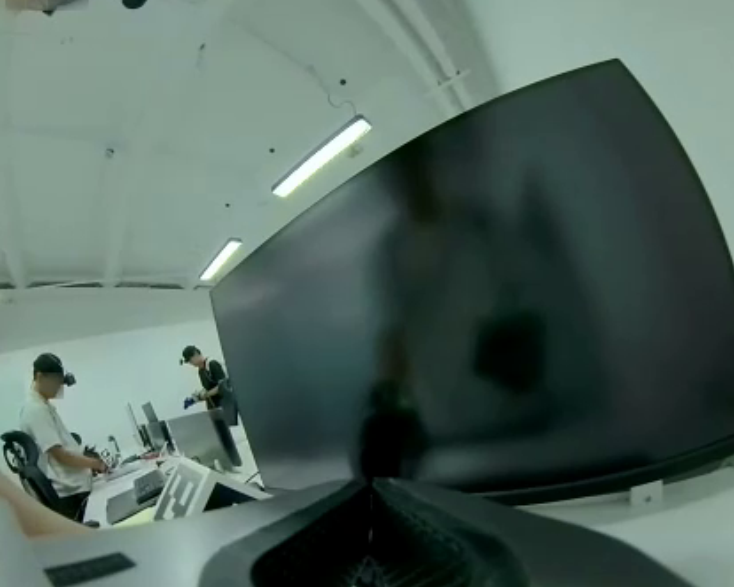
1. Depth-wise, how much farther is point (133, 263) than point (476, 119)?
approx. 329.1 centimetres
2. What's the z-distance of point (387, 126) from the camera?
approx. 280.0 centimetres
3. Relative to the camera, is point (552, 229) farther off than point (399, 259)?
no
